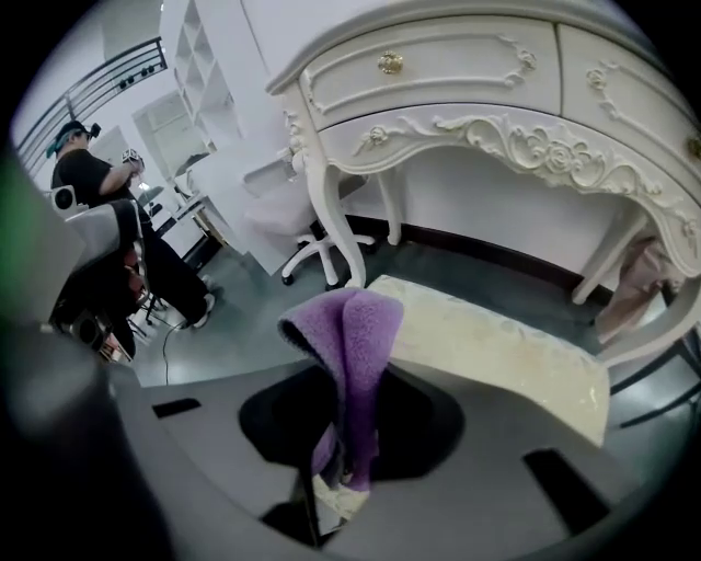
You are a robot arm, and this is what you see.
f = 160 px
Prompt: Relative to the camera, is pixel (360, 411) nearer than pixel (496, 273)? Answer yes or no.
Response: Yes.

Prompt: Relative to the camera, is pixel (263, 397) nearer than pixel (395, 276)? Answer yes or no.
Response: Yes.

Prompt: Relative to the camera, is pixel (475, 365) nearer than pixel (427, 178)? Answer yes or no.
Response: Yes.

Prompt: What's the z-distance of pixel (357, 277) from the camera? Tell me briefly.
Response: Estimated at 66.1 centimetres.

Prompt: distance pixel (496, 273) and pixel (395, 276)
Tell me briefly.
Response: About 47.9 centimetres.

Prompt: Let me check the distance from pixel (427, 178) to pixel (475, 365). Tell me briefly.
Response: Just about 70.9 centimetres.

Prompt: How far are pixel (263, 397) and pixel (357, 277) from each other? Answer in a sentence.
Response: I'd say 61.1 centimetres.

